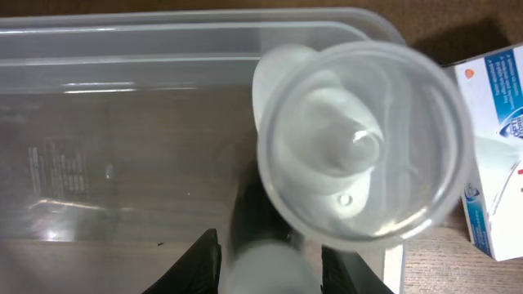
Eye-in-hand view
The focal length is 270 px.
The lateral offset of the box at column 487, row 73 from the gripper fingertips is 12.5 centimetres right.
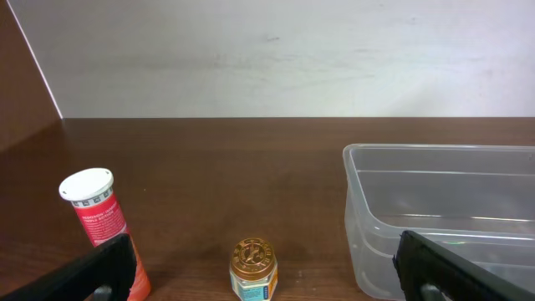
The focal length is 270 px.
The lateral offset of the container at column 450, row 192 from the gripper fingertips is 21.3 centimetres right.
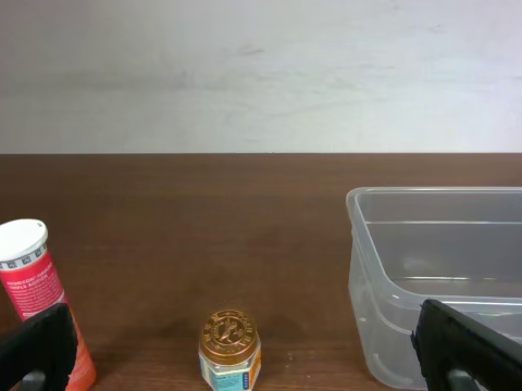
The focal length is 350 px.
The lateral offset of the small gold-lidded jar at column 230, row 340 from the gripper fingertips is 1.2 centimetres left.
